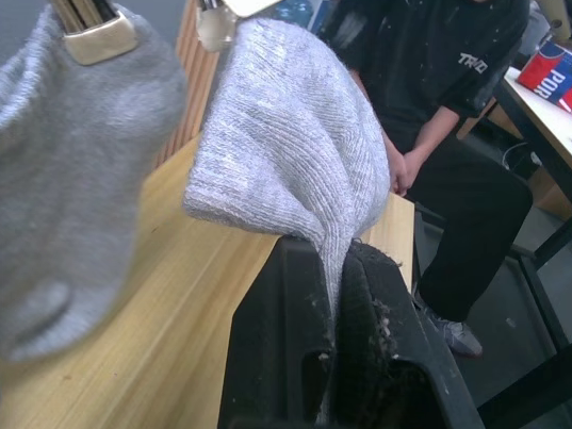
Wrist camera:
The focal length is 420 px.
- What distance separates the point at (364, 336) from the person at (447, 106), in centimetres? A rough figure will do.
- about 101 centimetres
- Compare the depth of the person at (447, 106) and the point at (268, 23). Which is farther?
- the person at (447, 106)
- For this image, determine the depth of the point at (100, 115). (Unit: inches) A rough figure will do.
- about 6 inches
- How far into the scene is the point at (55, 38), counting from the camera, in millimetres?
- about 137 millimetres
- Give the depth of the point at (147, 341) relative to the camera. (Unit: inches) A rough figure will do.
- about 10 inches
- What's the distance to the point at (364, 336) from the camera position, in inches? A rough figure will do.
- about 3 inches
